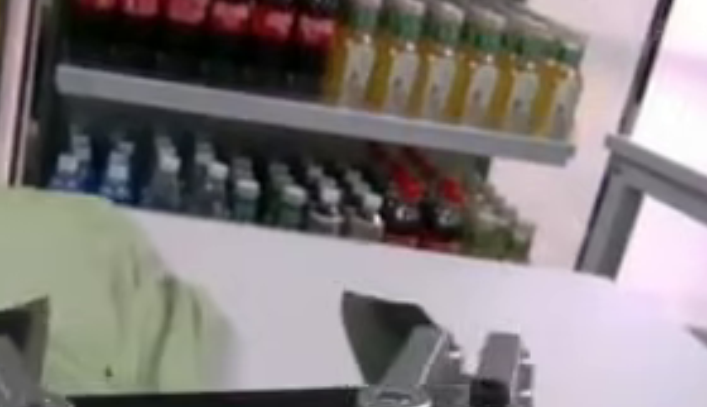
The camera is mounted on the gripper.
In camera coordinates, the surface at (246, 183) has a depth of 1.4 m.
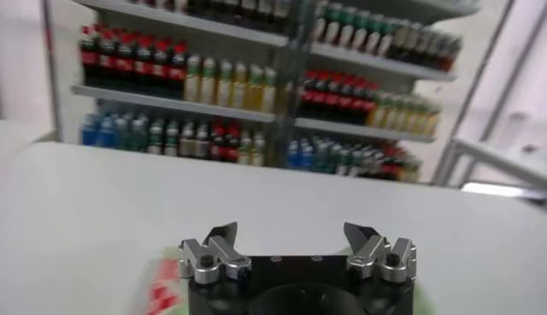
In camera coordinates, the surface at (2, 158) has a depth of 0.4 m.
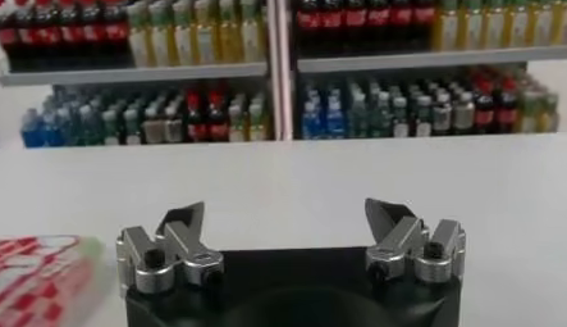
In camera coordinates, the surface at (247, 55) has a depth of 1.4 m.
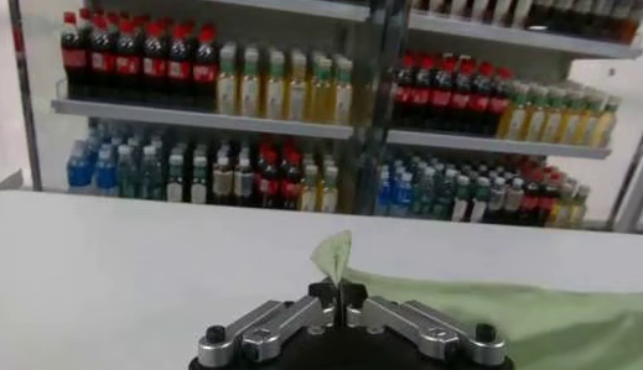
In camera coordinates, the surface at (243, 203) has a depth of 1.4 m.
